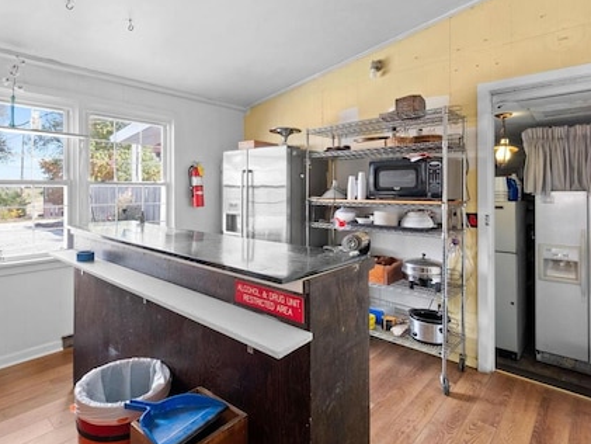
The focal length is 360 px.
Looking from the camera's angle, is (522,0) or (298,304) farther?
(522,0)

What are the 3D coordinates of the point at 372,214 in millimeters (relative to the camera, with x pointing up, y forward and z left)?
(78, 3379, -673)

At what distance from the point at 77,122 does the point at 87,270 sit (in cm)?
175

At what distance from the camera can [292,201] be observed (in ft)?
11.8

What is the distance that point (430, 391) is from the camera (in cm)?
265

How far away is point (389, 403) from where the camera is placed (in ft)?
8.13

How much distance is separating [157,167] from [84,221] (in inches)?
37.3

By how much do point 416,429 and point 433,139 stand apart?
193 cm

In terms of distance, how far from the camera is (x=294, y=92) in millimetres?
4039

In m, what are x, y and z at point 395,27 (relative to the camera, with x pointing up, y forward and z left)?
(1.61, 3.01, -0.80)

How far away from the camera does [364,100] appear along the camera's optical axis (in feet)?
11.5

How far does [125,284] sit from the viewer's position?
163cm

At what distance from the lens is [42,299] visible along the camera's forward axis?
2841 millimetres

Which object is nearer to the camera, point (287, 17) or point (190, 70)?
point (287, 17)

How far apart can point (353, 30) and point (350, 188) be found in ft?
4.34

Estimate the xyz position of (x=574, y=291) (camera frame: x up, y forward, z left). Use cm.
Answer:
(-55, 322, -221)

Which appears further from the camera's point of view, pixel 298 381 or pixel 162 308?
pixel 162 308

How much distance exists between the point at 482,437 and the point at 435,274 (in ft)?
3.53

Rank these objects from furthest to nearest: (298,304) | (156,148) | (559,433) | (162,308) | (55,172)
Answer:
1. (156,148)
2. (55,172)
3. (559,433)
4. (162,308)
5. (298,304)

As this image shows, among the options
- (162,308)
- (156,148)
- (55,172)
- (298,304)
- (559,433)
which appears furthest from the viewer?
(156,148)

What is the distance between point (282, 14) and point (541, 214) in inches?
107

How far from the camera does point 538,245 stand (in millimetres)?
3356

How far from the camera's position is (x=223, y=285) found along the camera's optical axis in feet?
4.84
